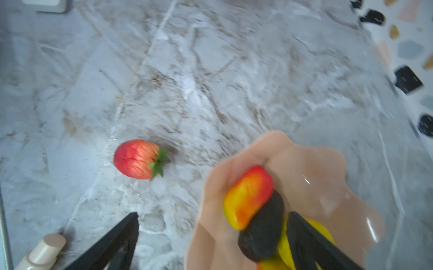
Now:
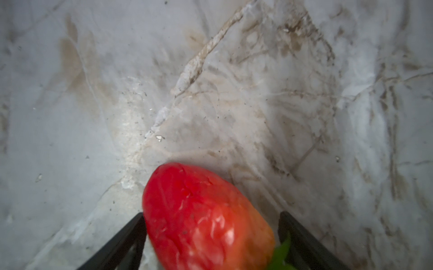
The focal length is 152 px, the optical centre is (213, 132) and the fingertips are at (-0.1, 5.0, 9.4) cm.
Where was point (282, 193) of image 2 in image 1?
[175, 140]
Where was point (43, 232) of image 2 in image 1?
[73, 200]
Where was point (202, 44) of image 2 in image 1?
[121, 98]
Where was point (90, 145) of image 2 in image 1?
[85, 154]
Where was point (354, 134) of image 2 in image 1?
[196, 106]
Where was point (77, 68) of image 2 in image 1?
[72, 126]
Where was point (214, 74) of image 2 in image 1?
[130, 106]
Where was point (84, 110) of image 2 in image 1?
[79, 141]
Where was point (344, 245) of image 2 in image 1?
[211, 150]
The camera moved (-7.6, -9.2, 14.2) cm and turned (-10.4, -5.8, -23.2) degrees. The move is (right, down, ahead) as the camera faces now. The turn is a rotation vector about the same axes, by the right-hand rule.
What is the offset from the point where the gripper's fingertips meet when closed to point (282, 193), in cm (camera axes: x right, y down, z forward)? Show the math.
Same point in image 1: (175, 140)
Lens distortion: small
With the camera's turn undone = (175, 140) rotated by (10.4, 5.8, 23.2) degrees = (196, 101)
Parallax in y = 101 - 193 = -92 px
Pixels from centre = 101 - 132 = -31 px
Depth = (focal length · move down - pixels from centre · move ahead) / parallax = (152 · (-9.2) - (-31) · 14.2) / (-92) = (-1398.4 - (-440.2)) / (-92) = -958.2 / (-92) = 10.4 cm
Right of the camera ≈ 4.7 cm
Down from the camera ≈ 3.9 cm
From the fingertips = (right, down, depth) - fingertips = (4.7, 3.9, 10.4) - (-0.1, 5.0, 9.4) = (4.8, -1.1, 1.0) cm
Is that point where the fingertips would close? maybe
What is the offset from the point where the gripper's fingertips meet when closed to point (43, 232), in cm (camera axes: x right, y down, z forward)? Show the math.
Same point in image 1: (73, 200)
Lens distortion: small
With the camera's turn undone = (73, 200) rotated by (10.4, 5.8, 23.2) degrees = (94, 116)
Parallax in y = 116 - 232 = -116 px
Pixels from centre = 116 - 132 = -16 px
Depth = (focal length · move down - pixels from centre · move ahead) / parallax = (152 · (-9.2) - (-16) · 14.2) / (-116) = (-1398.4 - (-227.2)) / (-116) = -1171.2 / (-116) = 10.1 cm
Right of the camera ≈ -11.3 cm
Down from the camera ≈ 6.2 cm
From the fingertips = (right, down, depth) - fingertips = (-11.3, 6.2, 10.1) - (-0.1, 5.0, 9.4) = (-11.2, 1.2, 0.7) cm
Is that point where the fingertips would close? no
